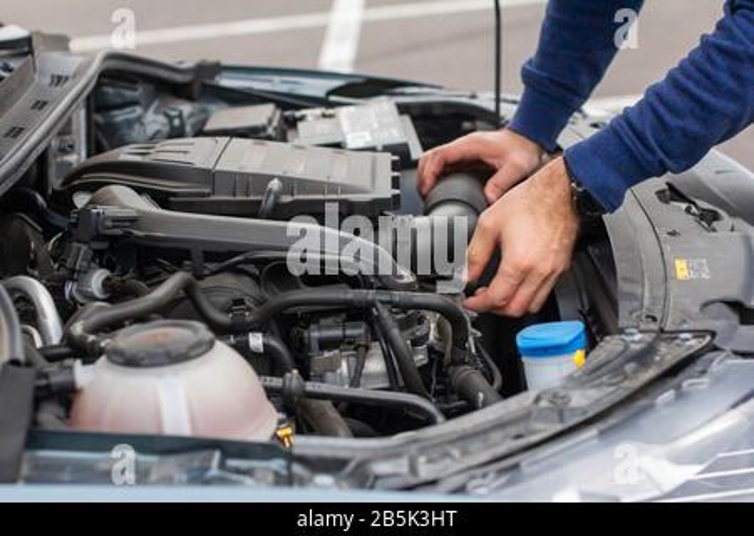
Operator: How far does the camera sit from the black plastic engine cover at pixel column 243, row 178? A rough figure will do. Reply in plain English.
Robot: About 1.9 metres from the camera.
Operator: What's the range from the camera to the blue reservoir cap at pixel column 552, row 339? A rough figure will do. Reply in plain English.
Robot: Its depth is about 1.7 metres.
